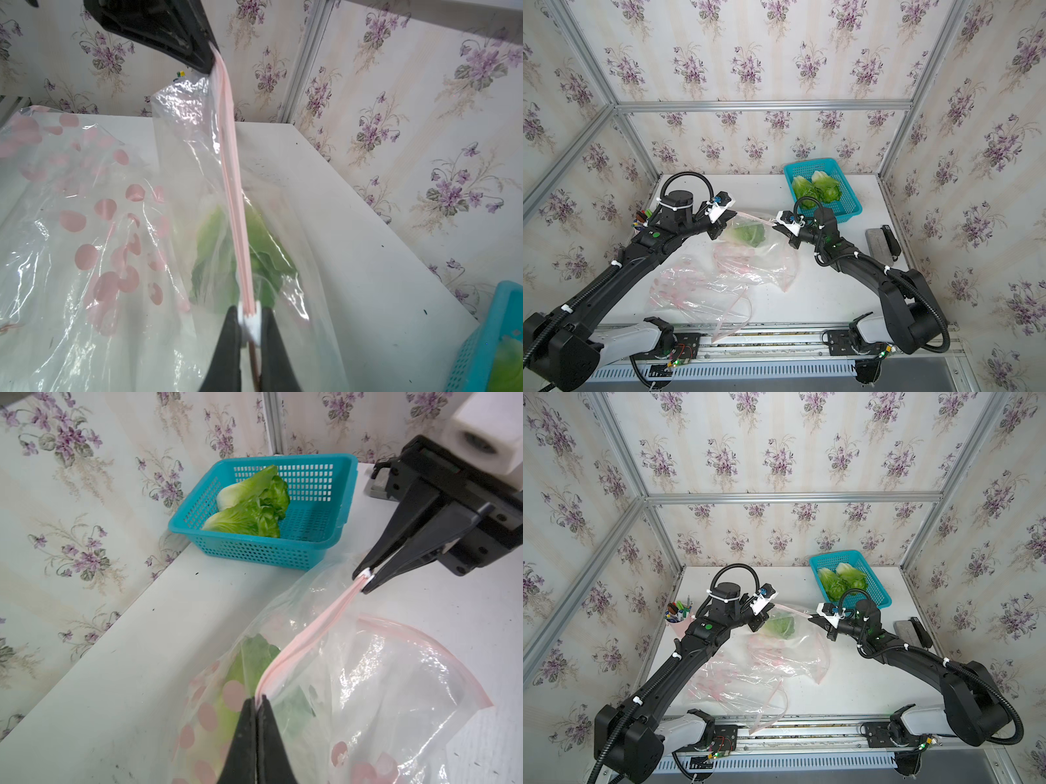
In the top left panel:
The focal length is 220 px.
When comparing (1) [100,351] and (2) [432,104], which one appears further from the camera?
(2) [432,104]

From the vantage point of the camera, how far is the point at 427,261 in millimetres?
492

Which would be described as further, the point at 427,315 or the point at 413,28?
the point at 413,28

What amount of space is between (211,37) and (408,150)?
0.514 meters

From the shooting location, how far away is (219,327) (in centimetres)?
24.8

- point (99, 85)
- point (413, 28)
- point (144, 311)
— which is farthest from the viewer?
point (99, 85)

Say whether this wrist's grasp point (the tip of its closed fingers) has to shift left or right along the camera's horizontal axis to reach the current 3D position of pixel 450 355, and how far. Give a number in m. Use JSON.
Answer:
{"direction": "right", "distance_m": 0.276}

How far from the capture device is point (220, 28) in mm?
583

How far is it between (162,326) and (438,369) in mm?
368

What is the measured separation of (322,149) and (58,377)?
705mm

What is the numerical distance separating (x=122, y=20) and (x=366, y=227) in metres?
0.505

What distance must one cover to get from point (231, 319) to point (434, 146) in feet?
1.778

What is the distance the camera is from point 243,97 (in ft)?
2.386

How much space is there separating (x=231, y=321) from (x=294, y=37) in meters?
0.783

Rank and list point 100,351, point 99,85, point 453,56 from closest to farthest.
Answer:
point 100,351 → point 453,56 → point 99,85

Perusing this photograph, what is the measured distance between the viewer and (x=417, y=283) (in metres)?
0.418

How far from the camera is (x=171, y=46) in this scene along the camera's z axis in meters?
0.133

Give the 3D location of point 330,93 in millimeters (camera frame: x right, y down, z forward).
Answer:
(204, -285, 666)

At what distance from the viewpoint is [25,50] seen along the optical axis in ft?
1.472

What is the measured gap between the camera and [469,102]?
0.416 meters

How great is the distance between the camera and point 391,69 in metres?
0.519

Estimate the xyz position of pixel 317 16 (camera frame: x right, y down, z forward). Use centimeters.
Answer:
(16.2, -48.7, 64.6)

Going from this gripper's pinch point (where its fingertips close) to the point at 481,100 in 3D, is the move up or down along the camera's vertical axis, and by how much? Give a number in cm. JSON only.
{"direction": "up", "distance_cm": 20.6}

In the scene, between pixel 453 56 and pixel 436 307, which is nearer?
pixel 436 307

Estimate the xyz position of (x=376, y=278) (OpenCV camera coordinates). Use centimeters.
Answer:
(19.9, 13.5, 39.6)

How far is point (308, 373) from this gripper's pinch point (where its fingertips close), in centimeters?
22.8

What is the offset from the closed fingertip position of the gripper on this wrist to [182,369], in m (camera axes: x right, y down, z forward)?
(-0.079, 0.122, 0.135)
